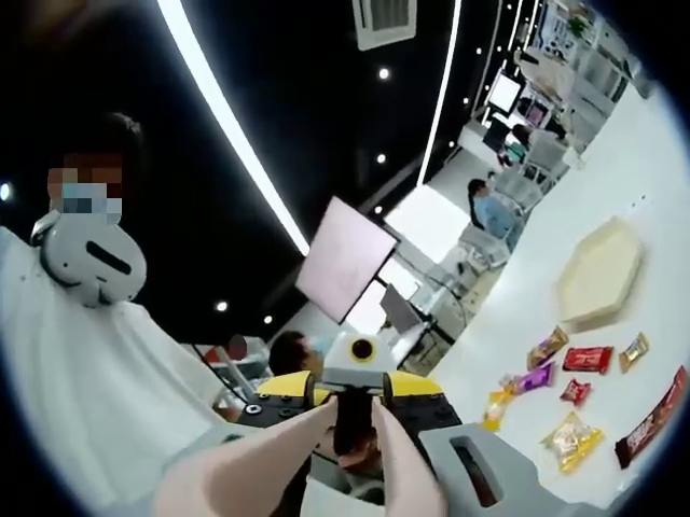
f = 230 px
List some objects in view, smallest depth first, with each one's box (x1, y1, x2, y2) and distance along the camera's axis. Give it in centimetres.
1. yellow candy wrapper: [482, 391, 514, 432]; 26.0 cm
2. computer monitor: [296, 197, 398, 324]; 103.1 cm

